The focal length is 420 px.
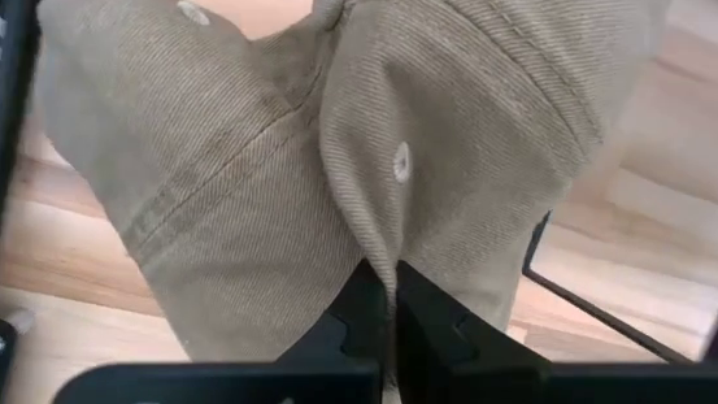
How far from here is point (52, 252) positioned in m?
0.205

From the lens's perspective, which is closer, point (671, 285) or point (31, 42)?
point (31, 42)

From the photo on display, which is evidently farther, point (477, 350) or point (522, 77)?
point (522, 77)

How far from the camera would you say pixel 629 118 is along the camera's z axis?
0.886 ft

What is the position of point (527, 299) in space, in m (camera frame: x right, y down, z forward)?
(0.112, 0.065, 0.279)

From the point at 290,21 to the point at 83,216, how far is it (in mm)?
142

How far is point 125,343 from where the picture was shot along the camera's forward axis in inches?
8.72

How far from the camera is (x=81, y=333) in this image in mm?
215

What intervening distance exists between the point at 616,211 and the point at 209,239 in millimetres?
272

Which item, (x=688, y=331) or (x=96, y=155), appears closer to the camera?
(x=96, y=155)

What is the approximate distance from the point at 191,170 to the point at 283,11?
0.129 m

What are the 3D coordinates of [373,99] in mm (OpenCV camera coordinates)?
(3, -25, 104)

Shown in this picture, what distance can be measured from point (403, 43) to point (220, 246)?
0.239 feet

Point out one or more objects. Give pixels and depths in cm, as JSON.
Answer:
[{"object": "hat", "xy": [255, 166], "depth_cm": 11.2}, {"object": "eyelet", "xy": [399, 163], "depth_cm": 10.8}]

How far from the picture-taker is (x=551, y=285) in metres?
0.281

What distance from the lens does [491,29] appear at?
105 millimetres

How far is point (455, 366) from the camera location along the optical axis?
2.24 inches

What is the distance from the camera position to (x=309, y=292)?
11.9 centimetres
